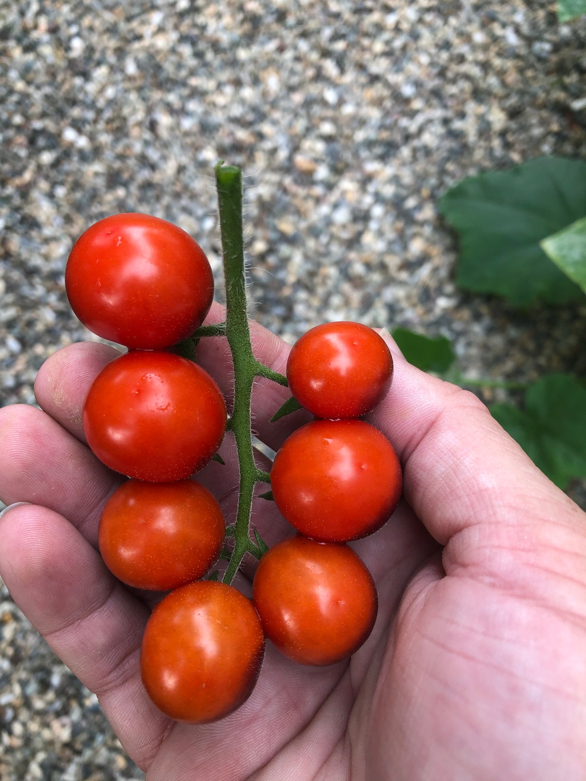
Between the green stem at <241, 356> and the tomato cluster at <183, 437>, the distance is 0.024 m.
The width of the red tomato at <138, 282> is 0.027 m.
Measured along its longest side, the green stem at <241, 356> is about 0.081 m.
The tomato cluster at <183, 437> has a width of 0.053 m.
The distance between the lens and the green stem at <241, 356> is 0.191 m.
